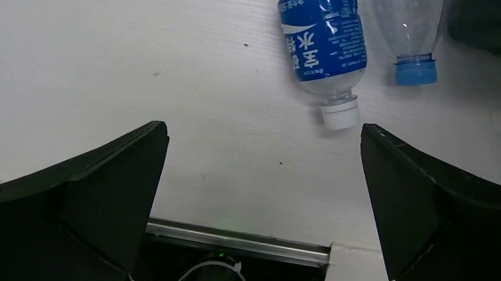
### Question for the scene: gripper goes 30 millimetres ahead in its facing direction — is the metal rail near column 237, row 244 still beyond it? Write 1 for yes and 0 for no.
0

### Test item: indicate whether the metal rail near column 237, row 244 is located left or right of the gripper.
Horizontally, the metal rail near column 237, row 244 is offset from the gripper to the left.

